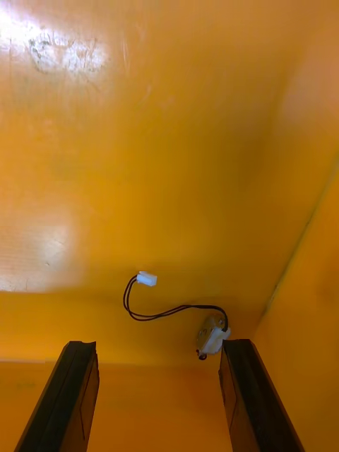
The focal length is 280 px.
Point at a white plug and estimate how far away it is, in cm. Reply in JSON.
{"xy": [146, 278], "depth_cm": 13.6}
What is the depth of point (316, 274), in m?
0.127
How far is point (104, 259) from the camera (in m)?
0.129
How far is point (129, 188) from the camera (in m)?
0.115
